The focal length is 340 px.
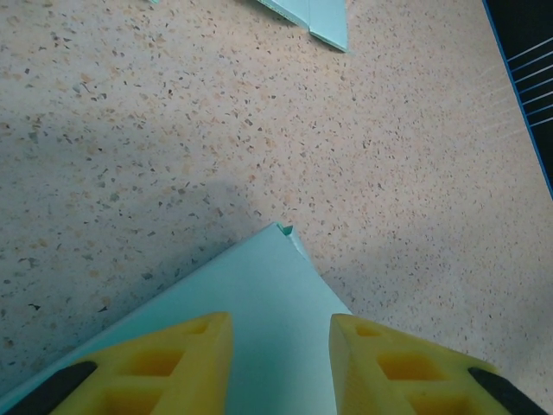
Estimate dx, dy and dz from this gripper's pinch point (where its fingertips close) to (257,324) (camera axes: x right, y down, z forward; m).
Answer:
(-0.008, 0.004, 0.016)

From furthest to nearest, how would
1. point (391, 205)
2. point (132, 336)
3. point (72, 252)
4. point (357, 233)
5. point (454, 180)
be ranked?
point (454, 180) → point (391, 205) → point (357, 233) → point (72, 252) → point (132, 336)

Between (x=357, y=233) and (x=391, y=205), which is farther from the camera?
(x=391, y=205)

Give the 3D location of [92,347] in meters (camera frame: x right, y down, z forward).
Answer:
(-0.048, 0.037, 0.087)

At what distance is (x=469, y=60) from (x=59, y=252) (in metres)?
0.47

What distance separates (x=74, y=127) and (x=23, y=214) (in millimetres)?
40

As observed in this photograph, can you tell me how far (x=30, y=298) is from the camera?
11.5cm

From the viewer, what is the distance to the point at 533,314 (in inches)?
13.88

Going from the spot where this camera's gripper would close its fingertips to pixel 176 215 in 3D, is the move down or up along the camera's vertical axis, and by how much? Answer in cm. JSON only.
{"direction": "up", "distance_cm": 3.0}

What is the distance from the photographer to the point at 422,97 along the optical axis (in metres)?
0.32

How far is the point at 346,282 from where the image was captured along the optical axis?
20.4 centimetres

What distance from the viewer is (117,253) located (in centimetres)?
13.4

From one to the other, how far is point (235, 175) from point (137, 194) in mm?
51

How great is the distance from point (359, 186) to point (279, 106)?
7.8cm

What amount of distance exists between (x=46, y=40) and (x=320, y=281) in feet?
0.48

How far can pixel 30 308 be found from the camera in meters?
0.11

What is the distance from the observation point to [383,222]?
0.24 meters

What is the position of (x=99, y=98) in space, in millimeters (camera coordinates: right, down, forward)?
(-76, -47, 144)

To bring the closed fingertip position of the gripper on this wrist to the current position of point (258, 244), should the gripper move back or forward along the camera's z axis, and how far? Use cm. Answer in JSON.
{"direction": "forward", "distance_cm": 3.0}

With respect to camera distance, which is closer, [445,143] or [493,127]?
[445,143]

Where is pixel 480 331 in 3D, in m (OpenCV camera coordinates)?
(0.174, 0.106, 0.283)

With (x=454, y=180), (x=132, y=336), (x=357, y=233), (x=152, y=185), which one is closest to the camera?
(x=132, y=336)

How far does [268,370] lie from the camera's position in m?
0.10

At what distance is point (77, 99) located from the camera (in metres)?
0.14

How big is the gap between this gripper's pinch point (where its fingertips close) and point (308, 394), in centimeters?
2.9

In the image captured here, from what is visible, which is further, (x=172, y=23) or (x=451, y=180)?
(x=451, y=180)
